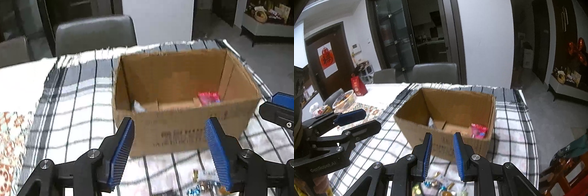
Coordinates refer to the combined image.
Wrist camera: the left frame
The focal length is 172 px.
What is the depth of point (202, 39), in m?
1.763
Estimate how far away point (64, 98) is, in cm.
43.3
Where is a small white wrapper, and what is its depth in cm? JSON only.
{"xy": [138, 106], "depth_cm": 38.4}
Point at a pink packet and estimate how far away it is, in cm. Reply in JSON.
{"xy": [208, 98], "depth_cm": 40.6}
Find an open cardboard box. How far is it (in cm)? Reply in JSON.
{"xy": [186, 136], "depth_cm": 27.7}
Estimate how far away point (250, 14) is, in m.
2.120
